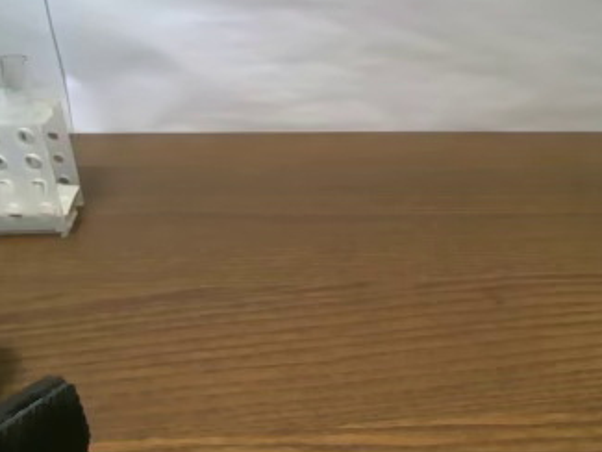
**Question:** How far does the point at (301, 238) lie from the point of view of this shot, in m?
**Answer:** 0.465 m from the camera.

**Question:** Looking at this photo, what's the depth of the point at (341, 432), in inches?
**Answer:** That's 12.2 in.

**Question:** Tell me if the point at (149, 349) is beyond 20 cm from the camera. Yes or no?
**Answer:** yes

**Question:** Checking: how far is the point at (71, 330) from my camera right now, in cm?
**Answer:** Depth: 38.1 cm.

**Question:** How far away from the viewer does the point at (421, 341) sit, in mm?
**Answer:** Depth: 364 mm.

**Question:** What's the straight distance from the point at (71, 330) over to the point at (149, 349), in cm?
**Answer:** Straight line: 5.2 cm.

